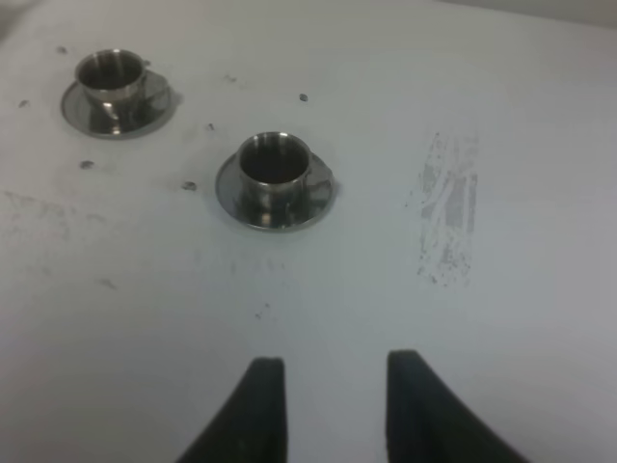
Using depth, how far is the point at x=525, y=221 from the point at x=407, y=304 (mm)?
130

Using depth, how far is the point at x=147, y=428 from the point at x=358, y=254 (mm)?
191

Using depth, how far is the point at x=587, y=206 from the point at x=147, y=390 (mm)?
368

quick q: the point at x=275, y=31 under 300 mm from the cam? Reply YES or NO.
NO.

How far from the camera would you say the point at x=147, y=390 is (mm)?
369

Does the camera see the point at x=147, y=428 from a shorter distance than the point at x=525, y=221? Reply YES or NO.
YES.

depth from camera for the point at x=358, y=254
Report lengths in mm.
442

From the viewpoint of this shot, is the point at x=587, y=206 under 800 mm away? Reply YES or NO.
YES.

